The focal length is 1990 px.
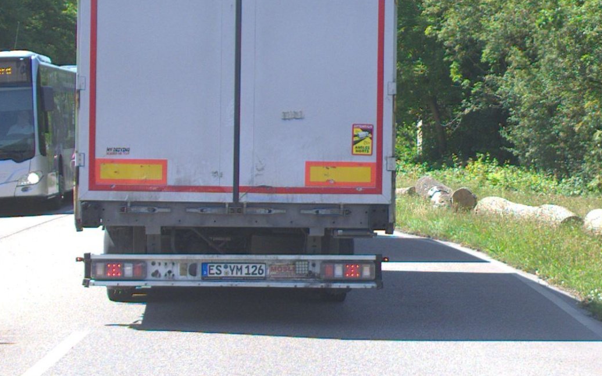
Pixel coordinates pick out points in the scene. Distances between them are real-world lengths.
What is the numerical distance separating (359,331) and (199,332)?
1318 mm

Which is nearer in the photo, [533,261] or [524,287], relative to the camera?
[524,287]

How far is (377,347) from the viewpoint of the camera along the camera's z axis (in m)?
15.0

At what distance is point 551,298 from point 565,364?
5424 mm

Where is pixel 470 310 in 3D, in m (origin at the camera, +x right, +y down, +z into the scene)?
(1.54, 1.11, 18.12)

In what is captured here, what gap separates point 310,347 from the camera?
15.1 meters

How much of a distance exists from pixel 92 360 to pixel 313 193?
2548 mm

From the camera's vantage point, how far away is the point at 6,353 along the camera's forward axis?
14.1 m

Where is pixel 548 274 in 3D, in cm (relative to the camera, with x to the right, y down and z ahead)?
(282, 97, 2259)

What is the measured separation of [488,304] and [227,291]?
3644 mm

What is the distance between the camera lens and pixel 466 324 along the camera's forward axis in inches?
658

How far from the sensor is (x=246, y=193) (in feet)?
50.5

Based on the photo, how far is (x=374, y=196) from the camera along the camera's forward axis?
15.4m

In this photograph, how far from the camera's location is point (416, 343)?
15.2 meters

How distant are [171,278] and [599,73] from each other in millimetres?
29707

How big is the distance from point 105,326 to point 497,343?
125 inches

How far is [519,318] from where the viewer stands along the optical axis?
17297 millimetres

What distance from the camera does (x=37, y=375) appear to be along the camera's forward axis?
12.9m

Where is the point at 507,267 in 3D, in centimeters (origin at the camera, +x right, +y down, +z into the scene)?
(246, 94, 2364)
